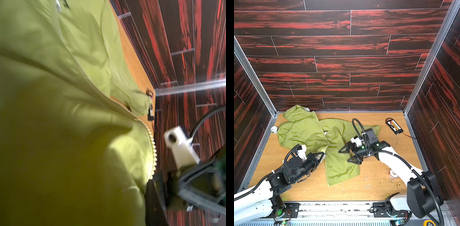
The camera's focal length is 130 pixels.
Operator: Find the distance between the point at (144, 37) and the camera. Use a full sentence.
Robot: From the lens, the point at (144, 37) is about 56.0 centimeters away.
Operator: What depth does the camera see the point at (194, 70) at? Use a full sentence.
Robot: The distance from the camera to the point at (194, 70) is 64.0 centimeters.
Operator: Which is nearest the camera out of the point at (180, 32) and the point at (223, 79)? Use a full sentence.
Robot: Between the point at (180, 32) and the point at (223, 79), the one more in the foreground is the point at (180, 32).
Operator: Report the depth value at the point at (158, 189). Use a full sentence.
Robot: The distance from the camera to the point at (158, 189) comes out to 16.9 centimeters.
